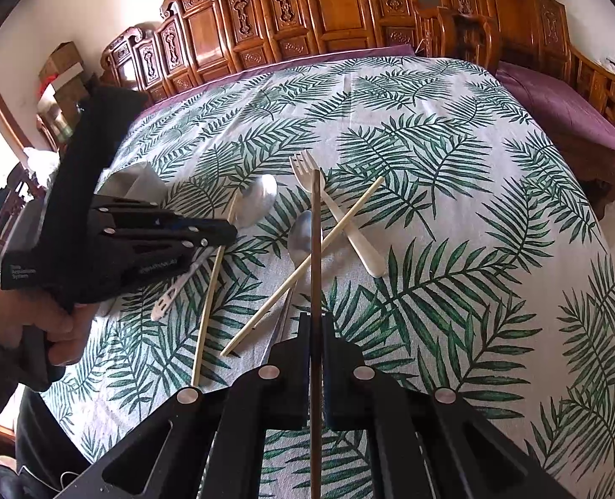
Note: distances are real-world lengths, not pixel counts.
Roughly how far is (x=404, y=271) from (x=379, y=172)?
0.113m

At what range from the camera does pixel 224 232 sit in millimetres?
203

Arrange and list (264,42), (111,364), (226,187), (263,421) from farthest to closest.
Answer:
(264,42) → (226,187) → (111,364) → (263,421)

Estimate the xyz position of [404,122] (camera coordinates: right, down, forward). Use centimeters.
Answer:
(12.3, -16.5, 29.0)

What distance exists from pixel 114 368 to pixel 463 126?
19.34 inches

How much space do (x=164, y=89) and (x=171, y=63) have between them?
7.43 inches

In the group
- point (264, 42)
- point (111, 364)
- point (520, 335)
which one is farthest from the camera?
point (264, 42)

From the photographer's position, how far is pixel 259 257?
0.220 meters

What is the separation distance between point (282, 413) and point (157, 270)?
0.321 ft

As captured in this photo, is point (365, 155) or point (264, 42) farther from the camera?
point (264, 42)

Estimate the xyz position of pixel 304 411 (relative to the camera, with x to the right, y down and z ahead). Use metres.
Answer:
(-0.001, 0.049, 0.068)

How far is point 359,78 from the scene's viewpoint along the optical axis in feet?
1.328

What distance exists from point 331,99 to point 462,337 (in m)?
0.377

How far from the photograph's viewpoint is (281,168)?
28.5cm

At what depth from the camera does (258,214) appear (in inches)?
9.29

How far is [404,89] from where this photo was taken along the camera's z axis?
350 mm

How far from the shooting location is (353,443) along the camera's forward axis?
124 mm

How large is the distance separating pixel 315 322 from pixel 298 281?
0.269 feet

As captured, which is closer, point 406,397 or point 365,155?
point 406,397

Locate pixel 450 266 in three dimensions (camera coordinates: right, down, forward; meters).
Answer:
(0.107, 0.012, 0.173)

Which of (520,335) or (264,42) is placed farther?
(264,42)

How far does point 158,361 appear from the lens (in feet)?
0.607

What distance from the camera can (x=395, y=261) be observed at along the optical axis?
188mm
